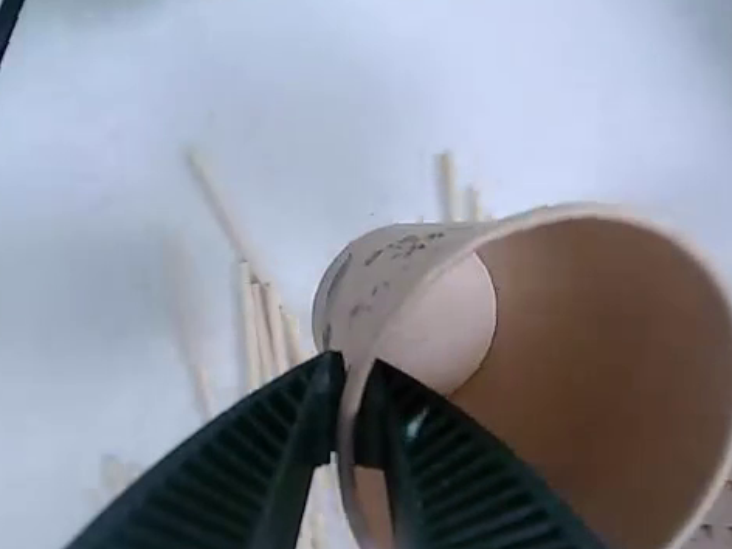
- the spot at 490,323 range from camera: 21.1 cm
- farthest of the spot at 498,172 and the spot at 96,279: The spot at 498,172
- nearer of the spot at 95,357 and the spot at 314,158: The spot at 95,357
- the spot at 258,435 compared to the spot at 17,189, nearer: The spot at 258,435
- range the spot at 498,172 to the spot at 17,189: 21.3 cm
